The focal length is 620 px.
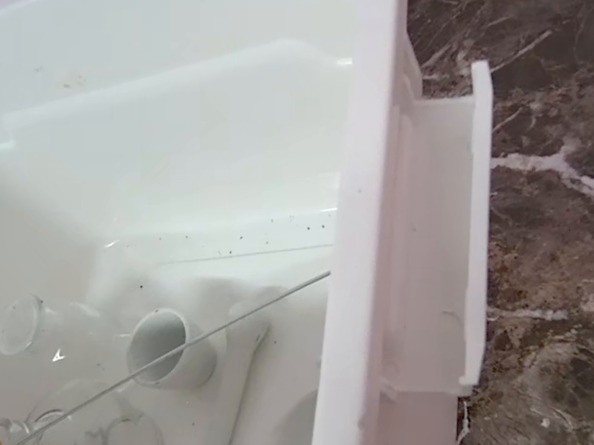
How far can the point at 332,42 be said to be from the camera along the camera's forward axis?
0.279 m

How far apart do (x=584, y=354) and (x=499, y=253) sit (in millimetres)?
69

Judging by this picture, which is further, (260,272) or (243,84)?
(260,272)

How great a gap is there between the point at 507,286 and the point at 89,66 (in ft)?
0.754

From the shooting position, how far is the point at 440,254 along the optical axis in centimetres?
17.7

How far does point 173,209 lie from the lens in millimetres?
428

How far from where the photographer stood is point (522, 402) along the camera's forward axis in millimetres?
285

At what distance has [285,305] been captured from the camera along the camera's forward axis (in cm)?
37.6

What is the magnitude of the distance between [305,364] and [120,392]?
0.423ft

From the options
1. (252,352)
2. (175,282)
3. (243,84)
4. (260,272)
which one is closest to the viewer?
(243,84)

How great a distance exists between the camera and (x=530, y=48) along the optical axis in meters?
0.368

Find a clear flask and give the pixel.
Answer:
(56, 342)

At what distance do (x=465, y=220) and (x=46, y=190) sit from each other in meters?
0.326

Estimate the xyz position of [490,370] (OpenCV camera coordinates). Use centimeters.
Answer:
(9.9, 7.1, 30.0)

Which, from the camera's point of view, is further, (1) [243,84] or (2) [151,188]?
(2) [151,188]

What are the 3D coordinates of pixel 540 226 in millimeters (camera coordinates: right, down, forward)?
(130, 3, 318)

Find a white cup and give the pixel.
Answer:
[172,346]

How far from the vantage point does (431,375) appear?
0.544 ft

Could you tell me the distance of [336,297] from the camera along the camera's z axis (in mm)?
159

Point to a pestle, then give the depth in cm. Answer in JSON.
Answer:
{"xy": [235, 400], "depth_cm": 36.1}
